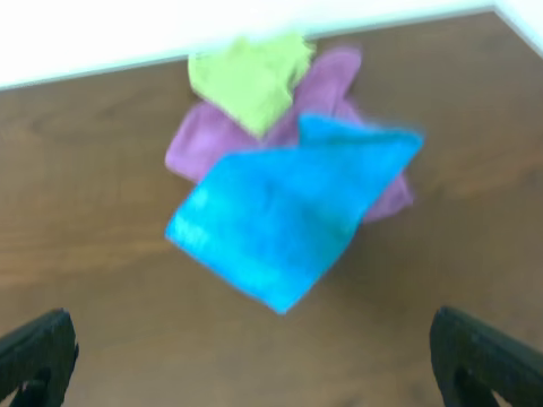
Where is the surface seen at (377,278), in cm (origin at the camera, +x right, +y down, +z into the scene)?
(11.3, 8.1, 40.3)

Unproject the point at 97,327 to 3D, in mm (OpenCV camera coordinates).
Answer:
(-180, 129, 368)

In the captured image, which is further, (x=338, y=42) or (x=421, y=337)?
(x=338, y=42)

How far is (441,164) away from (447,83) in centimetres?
16.0

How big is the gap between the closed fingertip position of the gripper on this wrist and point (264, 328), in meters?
0.293

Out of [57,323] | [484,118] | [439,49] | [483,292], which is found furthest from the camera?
[439,49]

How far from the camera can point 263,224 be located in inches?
16.38

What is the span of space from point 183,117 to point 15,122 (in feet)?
0.831

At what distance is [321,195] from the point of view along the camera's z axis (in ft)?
1.382

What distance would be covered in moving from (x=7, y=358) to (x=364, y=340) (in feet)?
1.149

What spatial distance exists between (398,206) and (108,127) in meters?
0.407

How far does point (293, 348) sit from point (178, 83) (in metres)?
0.420

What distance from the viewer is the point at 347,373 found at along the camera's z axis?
0.353m

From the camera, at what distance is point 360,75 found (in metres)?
0.572

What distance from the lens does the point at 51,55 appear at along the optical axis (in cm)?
54.8

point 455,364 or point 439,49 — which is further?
point 439,49

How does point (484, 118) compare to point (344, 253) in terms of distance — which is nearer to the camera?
point (344, 253)

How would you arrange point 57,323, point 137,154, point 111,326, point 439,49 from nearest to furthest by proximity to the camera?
point 57,323 < point 111,326 < point 137,154 < point 439,49

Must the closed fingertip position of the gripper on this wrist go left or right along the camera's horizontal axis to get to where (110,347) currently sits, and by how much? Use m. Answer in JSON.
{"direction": "left", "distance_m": 0.156}

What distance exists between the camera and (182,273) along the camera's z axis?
1.315 ft

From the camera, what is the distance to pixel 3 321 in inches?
14.48

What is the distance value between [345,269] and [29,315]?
343 mm

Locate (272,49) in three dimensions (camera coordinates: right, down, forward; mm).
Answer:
(0, -225, 534)

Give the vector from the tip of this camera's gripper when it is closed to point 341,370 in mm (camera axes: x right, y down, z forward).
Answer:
(72, 125, 260)

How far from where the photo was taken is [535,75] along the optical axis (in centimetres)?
57.5

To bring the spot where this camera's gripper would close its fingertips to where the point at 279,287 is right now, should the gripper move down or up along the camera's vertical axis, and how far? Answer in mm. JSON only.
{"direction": "down", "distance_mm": 53}

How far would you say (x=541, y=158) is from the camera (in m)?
0.492
